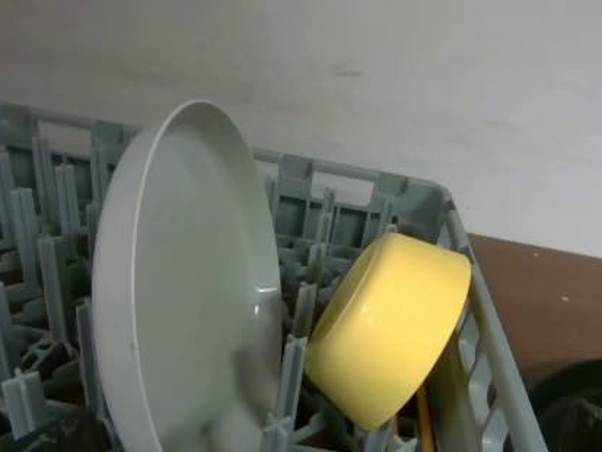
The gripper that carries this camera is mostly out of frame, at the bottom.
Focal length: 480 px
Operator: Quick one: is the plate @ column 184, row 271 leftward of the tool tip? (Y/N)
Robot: Y
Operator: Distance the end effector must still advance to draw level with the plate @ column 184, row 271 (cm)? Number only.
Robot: 14.1
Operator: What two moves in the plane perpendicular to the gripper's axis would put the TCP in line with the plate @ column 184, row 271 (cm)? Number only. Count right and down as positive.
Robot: (-7.6, 3.6)
